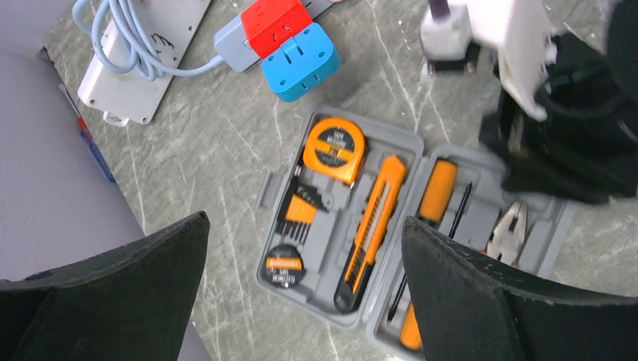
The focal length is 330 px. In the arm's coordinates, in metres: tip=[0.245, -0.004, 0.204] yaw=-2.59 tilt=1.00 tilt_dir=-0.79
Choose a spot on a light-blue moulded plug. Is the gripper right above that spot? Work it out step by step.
Light-blue moulded plug: at (304, 62)
Where the gripper would land: (370, 213)
Error right in the image ≈ -0.046 m
Error up in the image ≈ 0.128 m
Image right, in the arm's axes = (cos(yaw), sin(yaw)) = (cos(-2.59), sin(-2.59)) = (-0.852, -0.524)
Image up, in the arm's axes = (-sin(yaw), cos(yaw)) = (0.524, -0.852)
Move = error right * image right + error up * image up = -0.046 * (-0.852, -0.524) + 0.128 * (0.524, -0.852) = (0.106, -0.085) m
Target = tip + move = (0.245, -0.004) + (0.106, -0.085) = (0.351, -0.089) m
Distance to move = sqrt(0.106^2 + (-0.085)^2) = 0.136 m
Lined up (within 0.02 m)? 0.136 >= 0.02, so no
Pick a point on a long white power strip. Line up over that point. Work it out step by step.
Long white power strip: at (120, 94)
Where the gripper would land: (370, 213)
Error right in the image ≈ -0.285 m
Error up in the image ≈ 0.132 m
Image right, in the arm's axes = (cos(yaw), sin(yaw)) = (cos(-2.59), sin(-2.59)) = (-0.852, -0.524)
Image up, in the arm's axes = (-sin(yaw), cos(yaw)) = (0.524, -0.852)
Move = error right * image right + error up * image up = -0.285 * (-0.852, -0.524) + 0.132 * (0.524, -0.852) = (0.312, 0.037) m
Target = tip + move = (0.245, -0.004) + (0.312, 0.037) = (0.557, 0.033) m
Distance to move = sqrt(0.312^2 + 0.037^2) = 0.314 m
Lined up before the move (within 0.02 m)? 0.314 >= 0.02, so no
